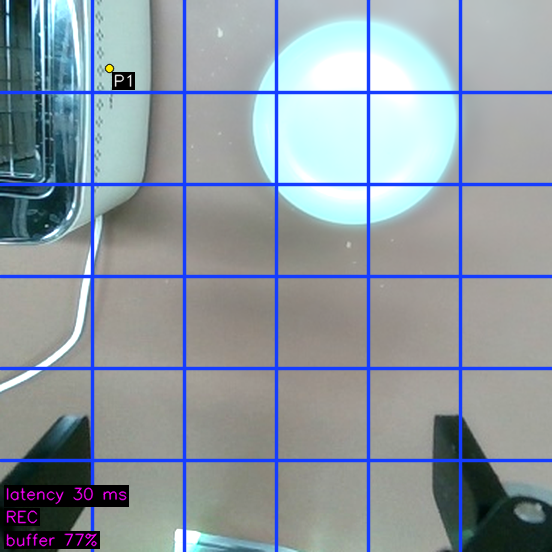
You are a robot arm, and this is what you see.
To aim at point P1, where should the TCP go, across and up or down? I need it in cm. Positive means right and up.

[-14.4, 14.8]

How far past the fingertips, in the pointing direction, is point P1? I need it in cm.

31.6

